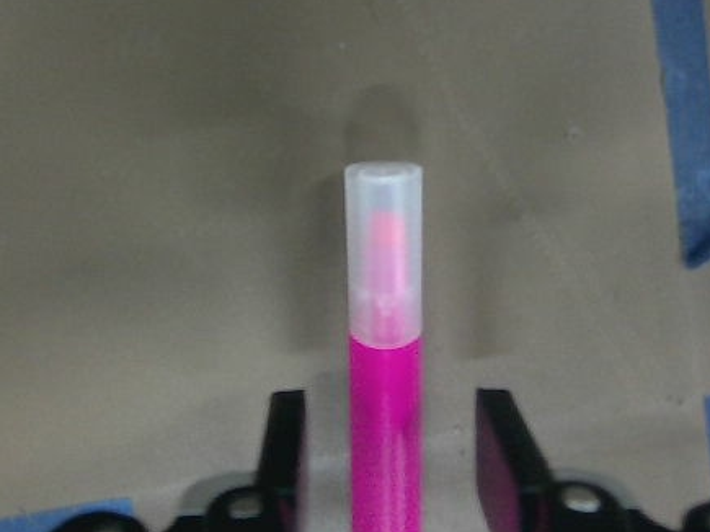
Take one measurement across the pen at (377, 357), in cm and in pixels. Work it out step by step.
Actual size ≈ 1.5 cm
Opposite edges: (350, 357), (420, 357)
Apparent size = 420 − 350 = 70 px
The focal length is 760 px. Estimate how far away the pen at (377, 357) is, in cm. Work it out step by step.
Depth = focal length × actual size / apparent size = 760 × 1.5 / 70 = 16.3 cm
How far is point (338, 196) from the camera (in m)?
0.16
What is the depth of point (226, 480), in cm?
17.4
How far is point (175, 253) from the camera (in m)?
0.16
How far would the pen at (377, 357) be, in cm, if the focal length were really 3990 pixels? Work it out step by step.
Depth = focal length × actual size / apparent size = 3990 × 1.5 / 70 = 85.5 cm
